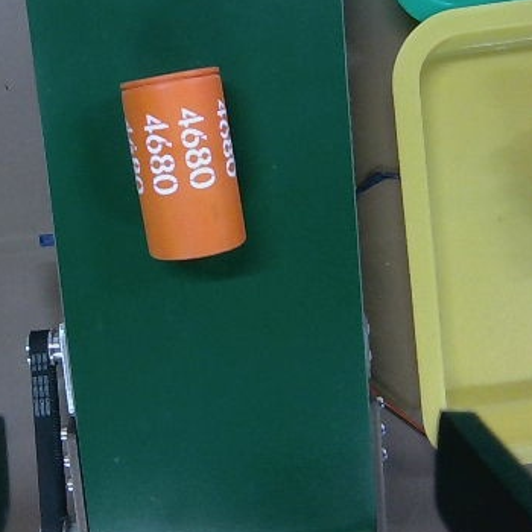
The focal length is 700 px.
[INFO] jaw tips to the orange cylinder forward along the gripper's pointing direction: 15 centimetres
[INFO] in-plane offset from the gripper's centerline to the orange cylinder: left by 1 centimetre, up by 7 centimetres
